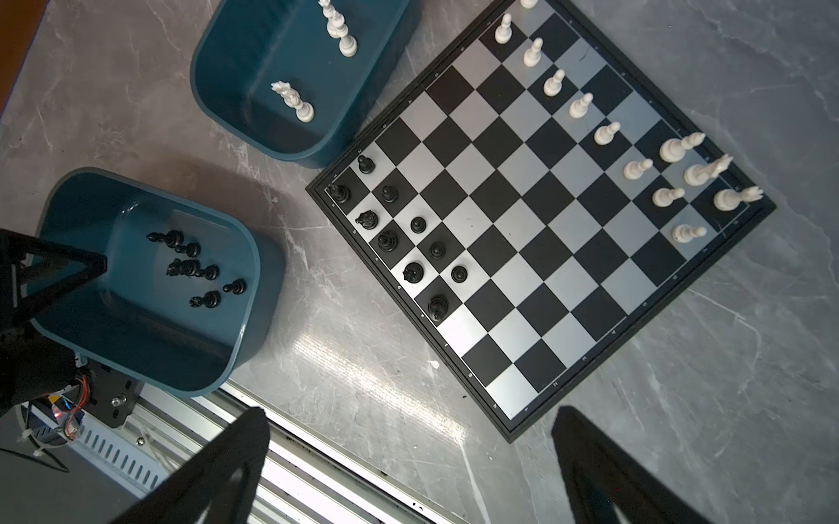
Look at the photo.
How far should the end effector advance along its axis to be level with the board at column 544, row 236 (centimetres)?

19.9 cm.

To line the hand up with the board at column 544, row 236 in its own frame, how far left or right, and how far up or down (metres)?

Right: 0.134 m, down: 0.027 m.

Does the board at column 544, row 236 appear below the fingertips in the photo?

No.

